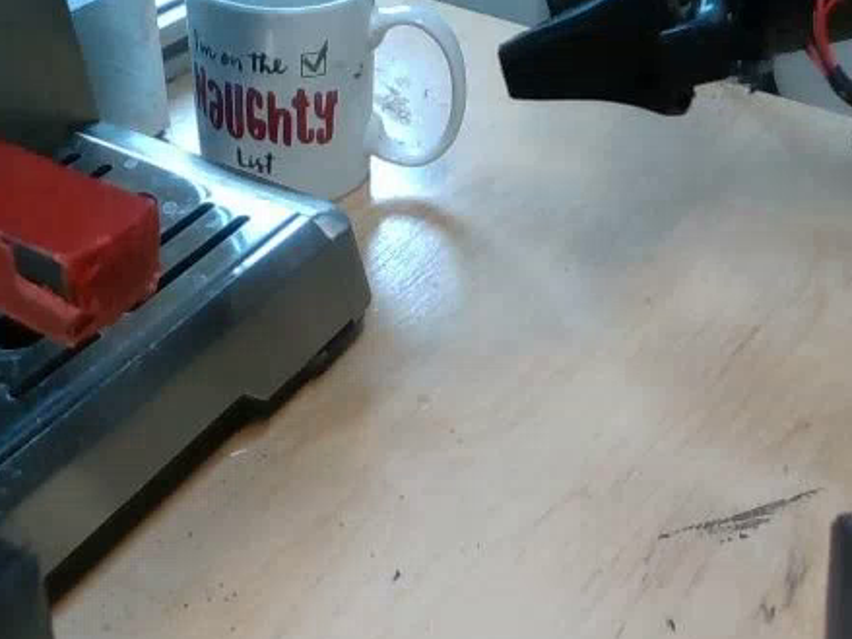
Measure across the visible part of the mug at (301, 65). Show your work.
Actual size ≈ 10.7 cm
Opposite edges: (199, 125), (406, 6)
Apparent size = √((406 - 199)² + (125 - 6)²) = 239 px
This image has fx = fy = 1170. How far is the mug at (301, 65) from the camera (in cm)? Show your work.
Distance from the camera = focal length · actual size / apparent size = 1170 · 10.7 / 239 = 52.4 cm
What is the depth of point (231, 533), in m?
0.38
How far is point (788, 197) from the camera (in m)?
0.55
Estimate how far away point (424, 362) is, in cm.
44.8
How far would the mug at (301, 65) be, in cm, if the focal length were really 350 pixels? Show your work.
Distance from the camera = focal length · actual size / apparent size = 350 · 10.7 / 239 = 15.7 cm
